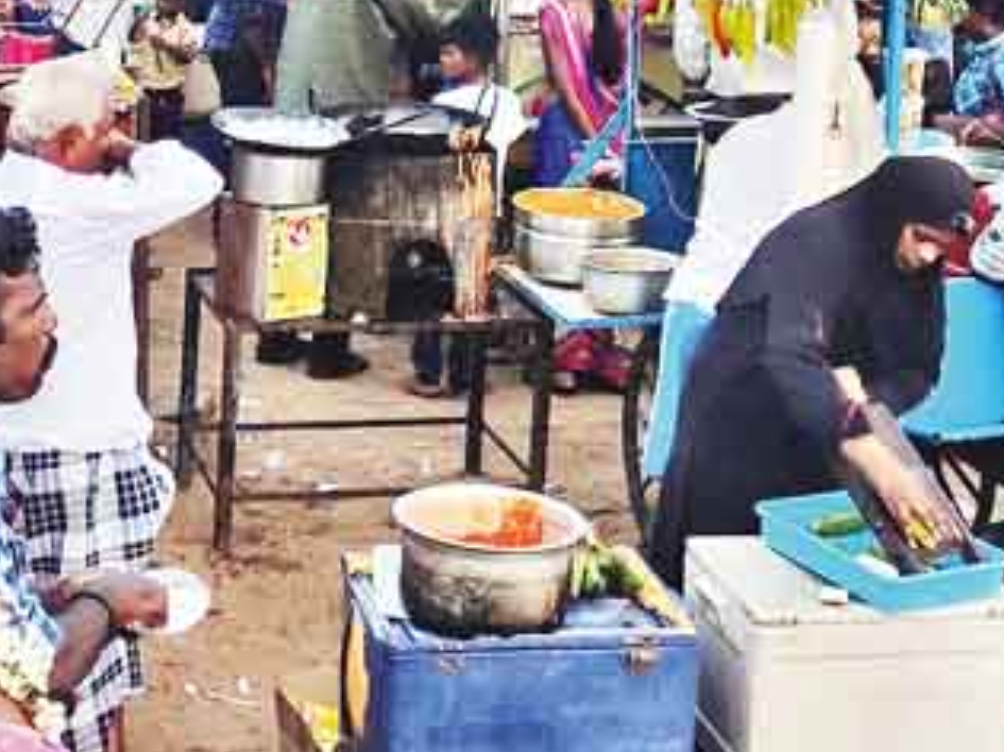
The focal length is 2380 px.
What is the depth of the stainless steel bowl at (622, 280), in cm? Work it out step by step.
Opposite edges: (580, 280), (671, 280)
Real size ~ 26.1 cm
Size in pixels = 671 - 580 = 91 px
Distance from the camera = focal length * real size / size in pixels = 2380 * 26.1 / 91 = 682.6 cm
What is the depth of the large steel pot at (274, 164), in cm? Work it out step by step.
Opposite edges: (218, 133), (351, 133)
Real size ~ 38.1 cm
Size in pixels = 351 - 218 = 133 px
Distance from the camera = focal length * real size / size in pixels = 2380 * 38.1 / 133 = 681.8 cm
